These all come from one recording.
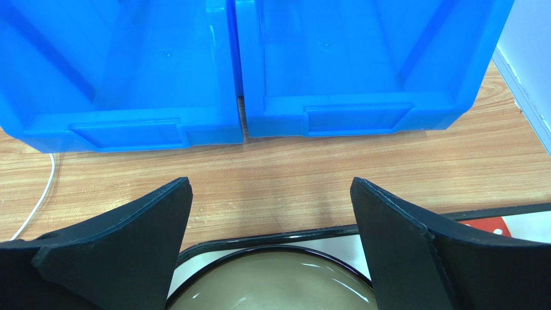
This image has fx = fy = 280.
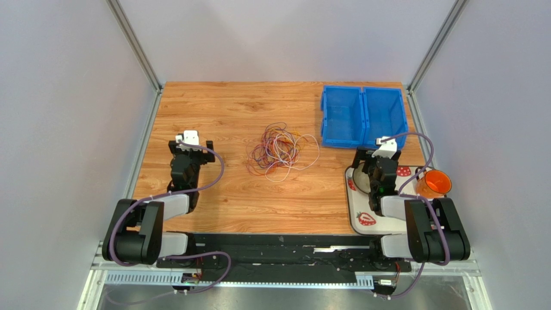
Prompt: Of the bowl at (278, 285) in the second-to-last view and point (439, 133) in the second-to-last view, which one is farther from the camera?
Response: Point (439, 133) in the second-to-last view.

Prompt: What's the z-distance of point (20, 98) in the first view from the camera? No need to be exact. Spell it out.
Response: Eighteen centimetres.

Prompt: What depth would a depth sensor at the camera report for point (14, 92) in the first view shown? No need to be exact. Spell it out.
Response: Seventeen centimetres.

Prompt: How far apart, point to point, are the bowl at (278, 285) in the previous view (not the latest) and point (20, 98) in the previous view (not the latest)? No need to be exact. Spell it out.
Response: Twenty centimetres.

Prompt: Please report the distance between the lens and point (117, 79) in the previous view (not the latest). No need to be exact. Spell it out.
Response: Twenty-six centimetres.

